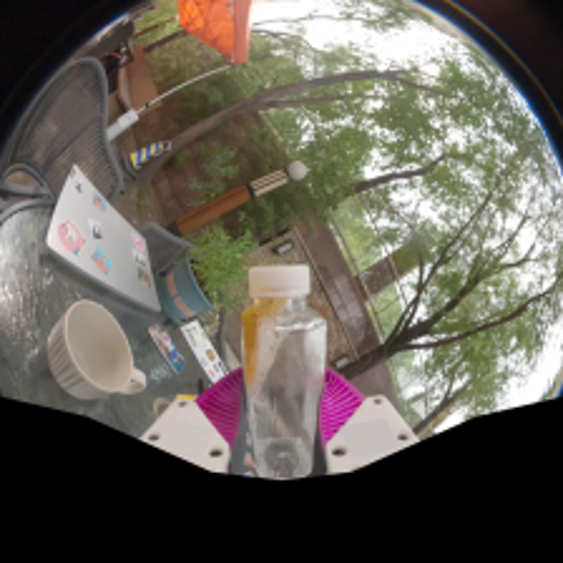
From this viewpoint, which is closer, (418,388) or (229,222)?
(229,222)

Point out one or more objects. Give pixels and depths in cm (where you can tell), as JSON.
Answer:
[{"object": "white ceramic cup", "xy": [91, 353]}, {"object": "glass table", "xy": [51, 265]}, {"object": "clear bottle", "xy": [280, 373]}, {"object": "white card", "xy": [204, 350], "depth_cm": 64.3}]

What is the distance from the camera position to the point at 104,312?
184 millimetres

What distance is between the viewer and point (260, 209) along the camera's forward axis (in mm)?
2737

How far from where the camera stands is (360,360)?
11.823ft

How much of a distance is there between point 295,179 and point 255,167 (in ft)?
2.121

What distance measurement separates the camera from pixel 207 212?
233.7 centimetres

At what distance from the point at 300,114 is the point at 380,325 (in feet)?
12.602

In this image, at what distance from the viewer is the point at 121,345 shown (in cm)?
19.0

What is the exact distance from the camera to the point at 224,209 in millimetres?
2407

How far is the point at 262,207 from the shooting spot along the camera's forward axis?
8.881 ft

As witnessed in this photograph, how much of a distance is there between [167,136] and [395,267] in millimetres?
4420

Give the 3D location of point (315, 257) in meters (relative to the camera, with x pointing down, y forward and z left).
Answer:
(-0.348, 3.343, -0.499)

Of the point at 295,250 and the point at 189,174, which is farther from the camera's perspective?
the point at 295,250

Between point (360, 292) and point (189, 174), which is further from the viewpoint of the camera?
point (360, 292)

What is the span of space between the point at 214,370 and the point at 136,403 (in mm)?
396

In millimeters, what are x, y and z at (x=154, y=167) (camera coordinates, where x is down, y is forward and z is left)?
(-1580, 2366, 1792)

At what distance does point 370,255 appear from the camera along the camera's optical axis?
11.414 feet
